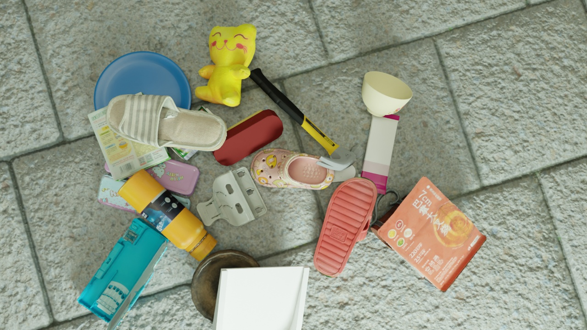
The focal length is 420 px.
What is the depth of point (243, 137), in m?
0.95
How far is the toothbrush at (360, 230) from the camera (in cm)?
100.1
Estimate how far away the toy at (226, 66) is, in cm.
97.1
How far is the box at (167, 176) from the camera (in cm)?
97.6
